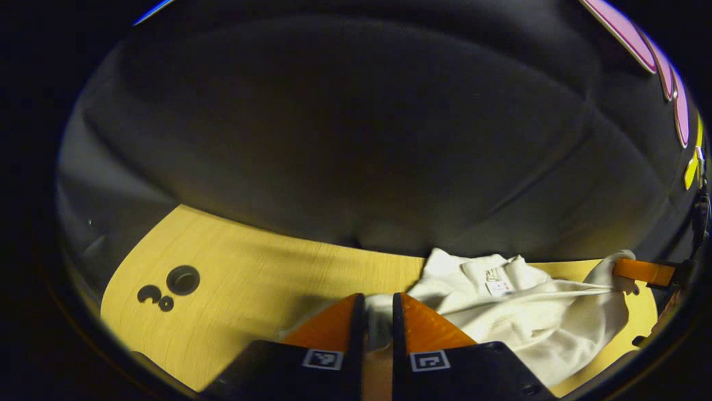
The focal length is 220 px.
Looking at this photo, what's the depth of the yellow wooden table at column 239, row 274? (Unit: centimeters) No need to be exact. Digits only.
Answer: 22
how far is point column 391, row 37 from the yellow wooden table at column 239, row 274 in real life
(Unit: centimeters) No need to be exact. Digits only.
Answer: 28
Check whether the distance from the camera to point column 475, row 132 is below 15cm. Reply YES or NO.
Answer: YES.
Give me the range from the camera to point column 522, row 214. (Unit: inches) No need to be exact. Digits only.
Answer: 6
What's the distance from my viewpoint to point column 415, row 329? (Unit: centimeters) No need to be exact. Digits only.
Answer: 9
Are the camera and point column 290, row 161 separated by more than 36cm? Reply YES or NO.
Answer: NO.
